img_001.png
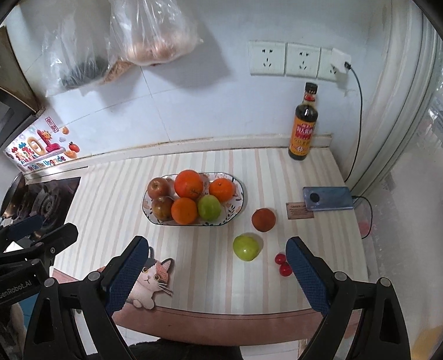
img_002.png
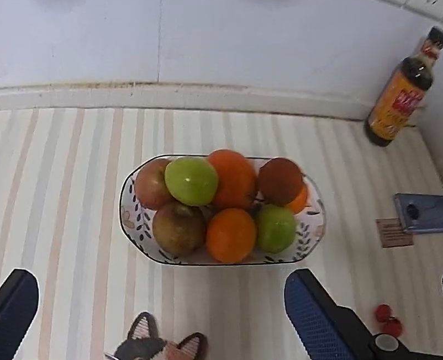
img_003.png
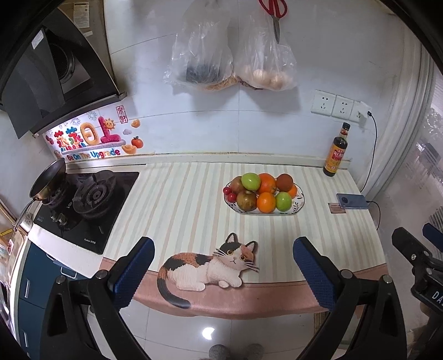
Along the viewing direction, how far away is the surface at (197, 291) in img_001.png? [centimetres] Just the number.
34.8

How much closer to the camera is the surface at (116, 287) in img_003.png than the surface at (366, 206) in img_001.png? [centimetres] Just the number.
40.0

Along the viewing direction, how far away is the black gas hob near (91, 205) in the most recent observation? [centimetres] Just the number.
53.9

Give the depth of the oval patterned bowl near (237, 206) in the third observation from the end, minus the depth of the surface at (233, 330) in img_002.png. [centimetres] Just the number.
6.1

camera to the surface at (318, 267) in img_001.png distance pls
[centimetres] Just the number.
7.3

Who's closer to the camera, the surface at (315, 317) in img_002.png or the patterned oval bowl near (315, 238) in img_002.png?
surface at (315, 317) in img_002.png

